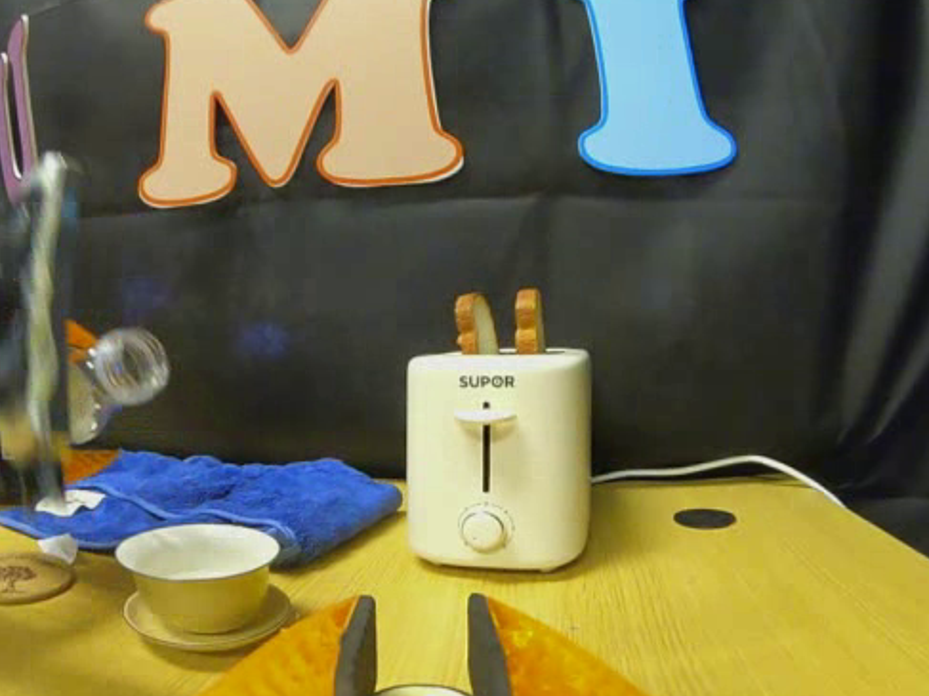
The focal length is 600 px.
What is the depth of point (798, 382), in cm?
56.3
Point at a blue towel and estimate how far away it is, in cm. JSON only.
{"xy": [313, 502], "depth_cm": 46.3}
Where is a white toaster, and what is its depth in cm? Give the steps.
Location: (498, 403)
Endpoints: (407, 459), (590, 459)
Apparent span = 590 − 407 = 183 px
Physical span ≈ 13.0 cm
Depth = focal length × physical span / apparent span = 600 × 13.0 / 183 = 42.6 cm
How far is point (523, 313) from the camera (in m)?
0.490
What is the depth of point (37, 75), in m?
0.693
